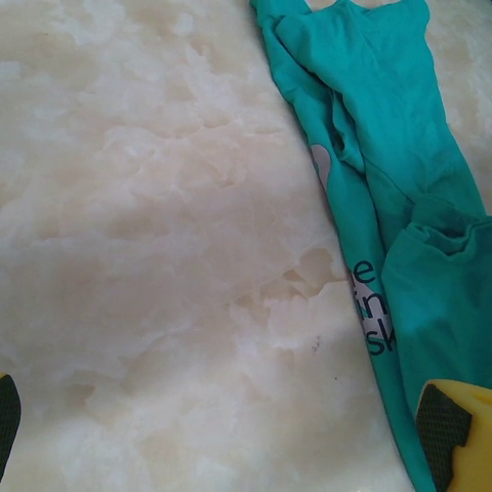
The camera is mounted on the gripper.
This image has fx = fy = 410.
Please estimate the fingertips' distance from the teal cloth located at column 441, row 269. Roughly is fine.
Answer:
20 centimetres
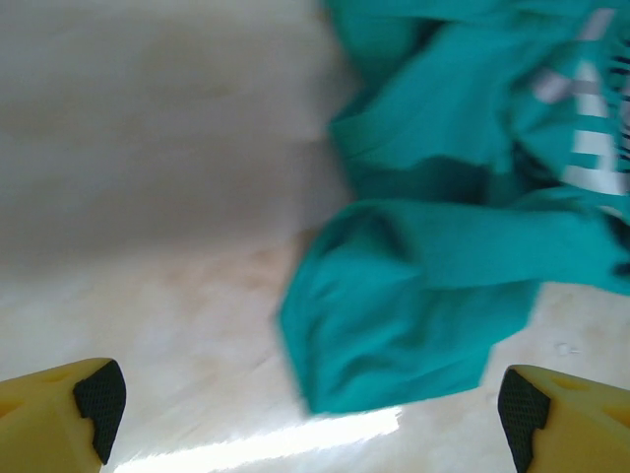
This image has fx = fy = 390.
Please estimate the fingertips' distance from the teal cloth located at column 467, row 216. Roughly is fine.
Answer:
9 centimetres
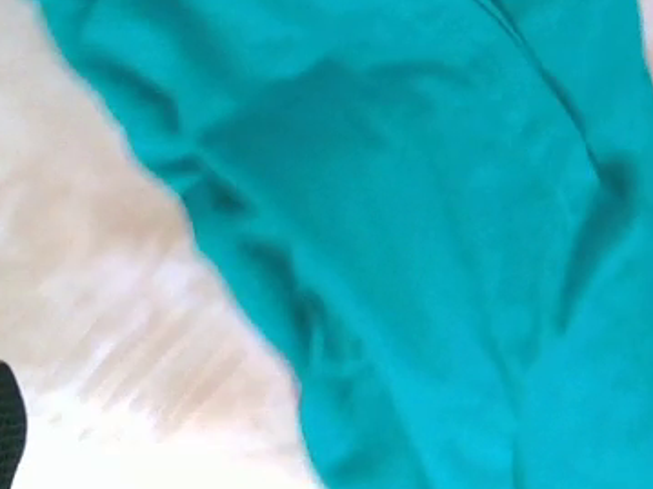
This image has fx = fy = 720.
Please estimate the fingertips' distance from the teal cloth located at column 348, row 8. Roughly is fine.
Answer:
13 centimetres
